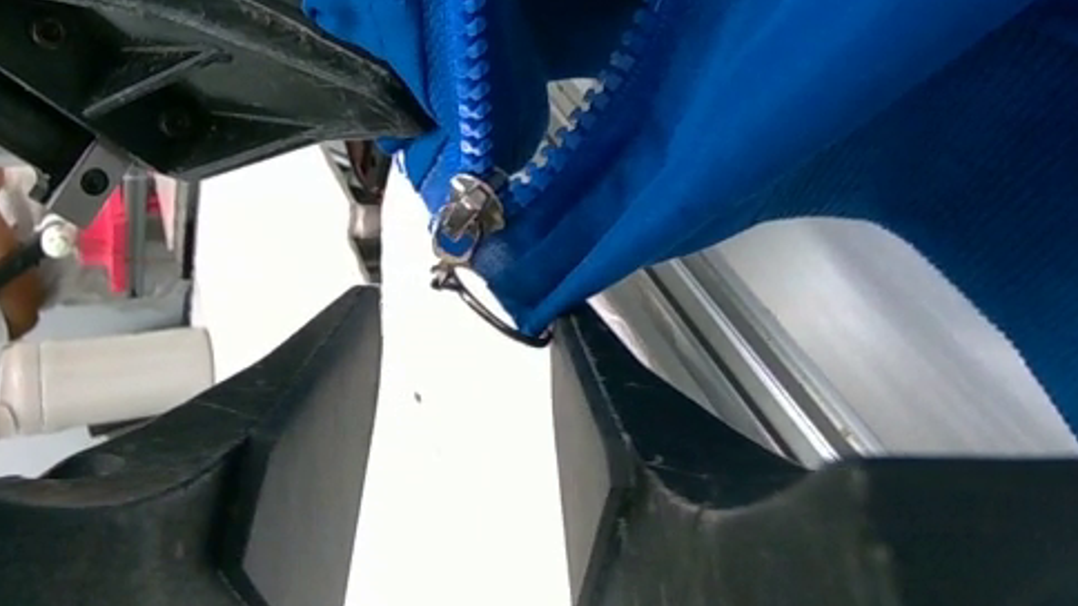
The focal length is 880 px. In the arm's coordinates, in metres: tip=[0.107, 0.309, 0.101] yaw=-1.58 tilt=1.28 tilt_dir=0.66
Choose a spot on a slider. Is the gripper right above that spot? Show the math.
Slider: at (468, 208)
Spot straight below the gripper: (826, 283)
Gap right in the image ~ 0.018 m (as if seen from straight overhead; perspective puts the point's pixel left of the landing spot)
Gap up in the image ~ 0.018 m
Image right, in the arm's axes = (cos(yaw), sin(yaw)) = (cos(-1.58), sin(-1.58)) = (-0.009, -1.000)
Image up, in the arm's axes = (-sin(yaw), cos(yaw)) = (1.000, -0.009)
Move = gap right * image right + gap up * image up = 0.018 * (-0.009, -1.000) + 0.018 * (1.000, -0.009) = (0.018, -0.018) m
New position = tip + move = (0.107, 0.309) + (0.018, -0.018) = (0.125, 0.291) m
Distance to move = sqrt(0.018**2 + (-0.018)**2) = 0.025 m
Lined up (within 0.02 m)? 0.025 >= 0.02, so no
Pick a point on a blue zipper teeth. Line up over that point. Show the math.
Blue zipper teeth: at (477, 5)
Spot straight below the gripper: (826, 283)
Gap right in the image ~ 0.025 m (as if seen from straight overhead; perspective puts the point's pixel left of the landing spot)
Gap up in the image ~ 0.046 m
Image right, in the arm's axes = (cos(yaw), sin(yaw)) = (cos(-1.58), sin(-1.58)) = (-0.009, -1.000)
Image up, in the arm's axes = (-sin(yaw), cos(yaw)) = (1.000, -0.009)
Move = gap right * image right + gap up * image up = 0.025 * (-0.009, -1.000) + 0.046 * (1.000, -0.009) = (0.046, -0.025) m
New position = tip + move = (0.107, 0.309) + (0.046, -0.025) = (0.153, 0.284) m
Distance to move = sqrt(0.046**2 + (-0.025)**2) = 0.052 m
Lined up already (within 0.02 m)? 0.052 >= 0.02, so no
